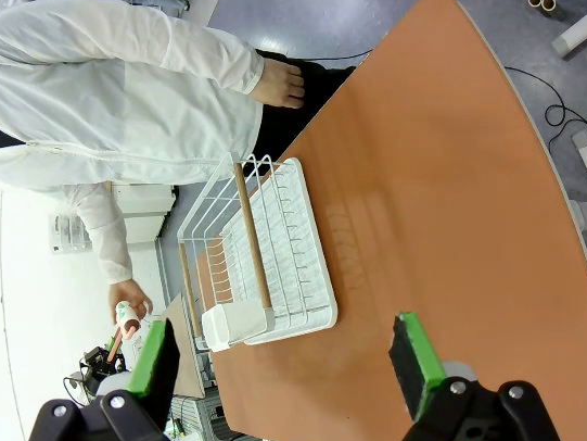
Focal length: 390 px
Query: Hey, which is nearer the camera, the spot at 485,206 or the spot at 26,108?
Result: spot at 485,206
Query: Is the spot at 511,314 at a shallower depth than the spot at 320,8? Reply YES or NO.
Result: YES
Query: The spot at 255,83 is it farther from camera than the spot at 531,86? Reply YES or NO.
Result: NO
